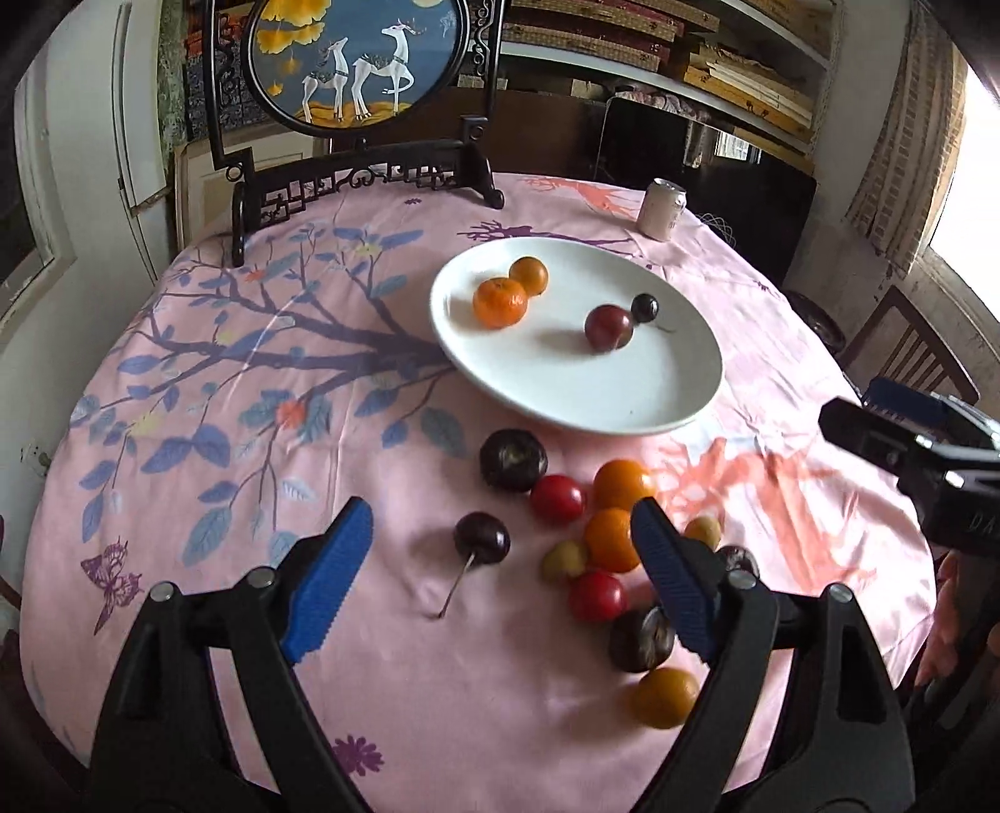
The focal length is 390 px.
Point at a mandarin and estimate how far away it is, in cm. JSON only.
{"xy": [498, 302], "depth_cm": 29.6}
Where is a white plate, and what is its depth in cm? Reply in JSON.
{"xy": [625, 400], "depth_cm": 28.1}
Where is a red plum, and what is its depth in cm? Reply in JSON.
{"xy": [608, 326], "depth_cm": 29.3}
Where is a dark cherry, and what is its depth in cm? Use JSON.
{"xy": [645, 307], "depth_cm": 33.7}
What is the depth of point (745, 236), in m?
1.167
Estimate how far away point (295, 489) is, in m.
0.206
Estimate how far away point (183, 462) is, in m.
0.202
